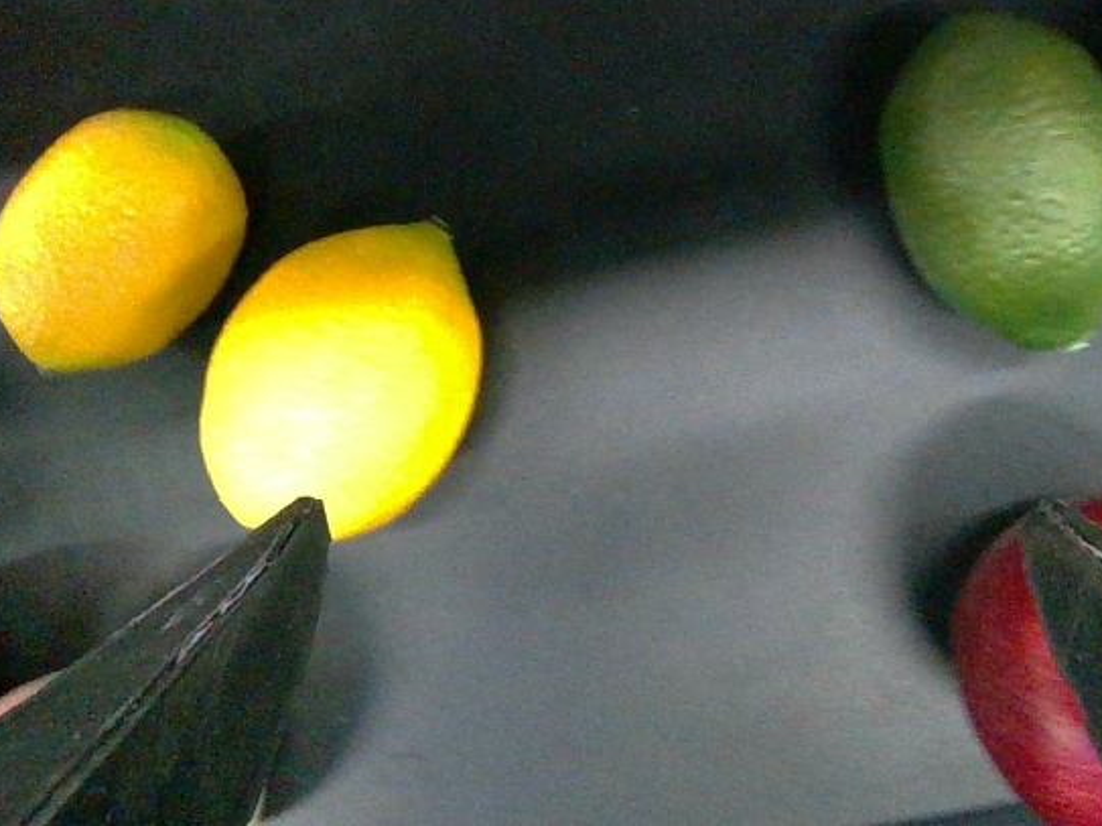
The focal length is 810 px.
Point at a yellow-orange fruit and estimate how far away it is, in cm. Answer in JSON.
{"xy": [118, 240], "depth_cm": 20.3}
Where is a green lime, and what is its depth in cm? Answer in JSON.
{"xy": [1013, 179], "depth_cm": 18.2}
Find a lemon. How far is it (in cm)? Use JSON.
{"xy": [341, 380], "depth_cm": 18.5}
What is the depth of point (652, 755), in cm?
23.6
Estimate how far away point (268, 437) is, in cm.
18.6
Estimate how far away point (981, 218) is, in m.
0.19
